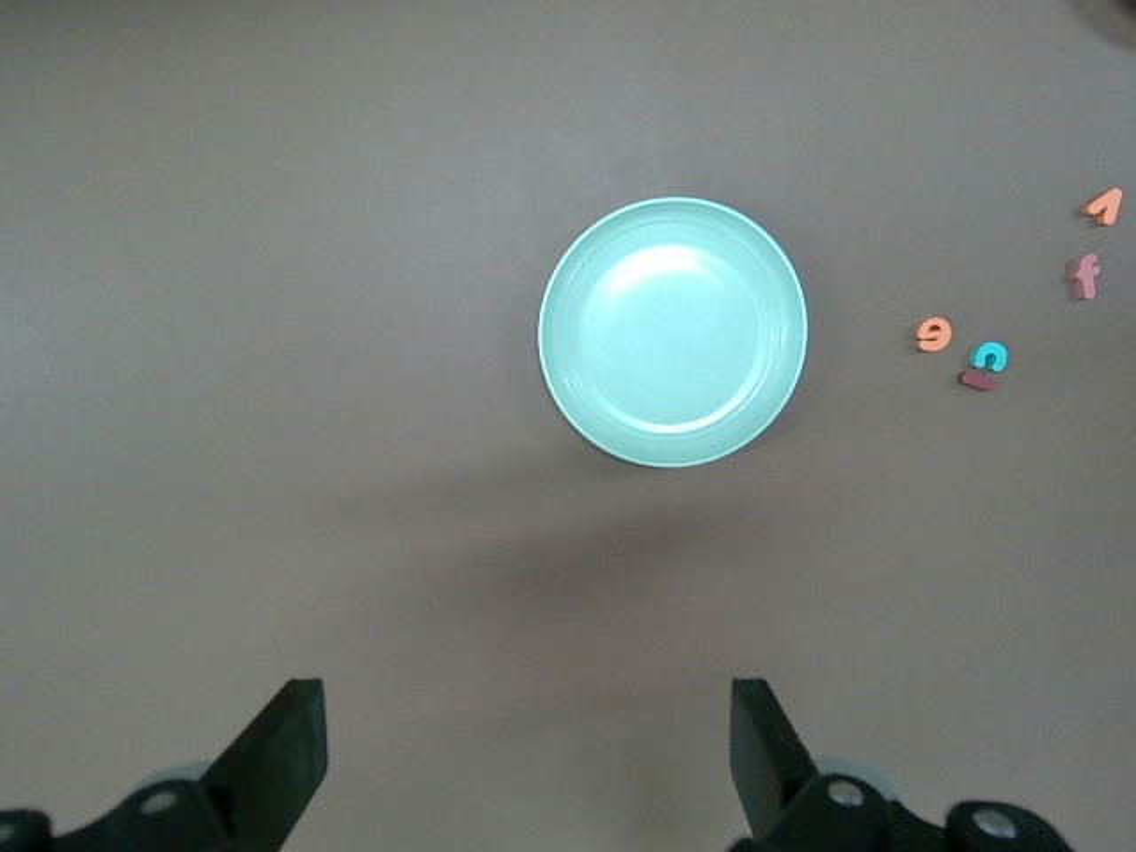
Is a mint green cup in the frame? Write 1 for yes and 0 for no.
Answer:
0
